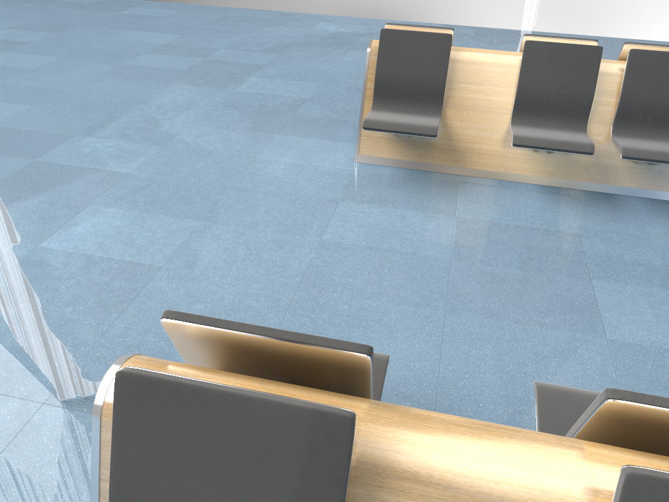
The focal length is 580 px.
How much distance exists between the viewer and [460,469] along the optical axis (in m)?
1.14

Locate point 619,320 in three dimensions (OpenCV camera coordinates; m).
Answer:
(1.37, 0.33, 2.78)

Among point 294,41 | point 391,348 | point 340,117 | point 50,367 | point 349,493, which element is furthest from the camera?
point 294,41

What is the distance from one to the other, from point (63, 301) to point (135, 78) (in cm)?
370

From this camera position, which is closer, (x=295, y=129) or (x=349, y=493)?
(x=349, y=493)

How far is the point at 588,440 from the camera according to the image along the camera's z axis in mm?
1332

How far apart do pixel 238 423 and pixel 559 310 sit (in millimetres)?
2146

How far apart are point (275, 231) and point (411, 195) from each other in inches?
39.4

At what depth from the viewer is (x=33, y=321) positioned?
203 centimetres

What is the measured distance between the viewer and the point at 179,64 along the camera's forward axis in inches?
249

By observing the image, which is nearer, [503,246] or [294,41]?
[503,246]

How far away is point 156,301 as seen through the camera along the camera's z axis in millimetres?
2795

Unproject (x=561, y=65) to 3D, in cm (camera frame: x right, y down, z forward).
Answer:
(149, -122, 380)

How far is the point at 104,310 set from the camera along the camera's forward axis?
107 inches

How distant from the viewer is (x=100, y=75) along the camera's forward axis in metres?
5.88

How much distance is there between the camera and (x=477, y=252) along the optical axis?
3261mm

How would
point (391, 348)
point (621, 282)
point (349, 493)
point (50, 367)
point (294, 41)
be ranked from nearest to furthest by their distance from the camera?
point (349, 493)
point (50, 367)
point (391, 348)
point (621, 282)
point (294, 41)

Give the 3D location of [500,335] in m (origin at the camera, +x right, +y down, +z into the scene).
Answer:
(0.76, 0.39, 2.66)

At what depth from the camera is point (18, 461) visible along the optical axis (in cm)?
201

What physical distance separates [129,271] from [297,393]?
1999 millimetres

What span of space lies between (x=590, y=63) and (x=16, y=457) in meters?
3.81

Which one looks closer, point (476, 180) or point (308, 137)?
point (476, 180)

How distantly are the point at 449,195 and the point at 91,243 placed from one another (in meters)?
2.23
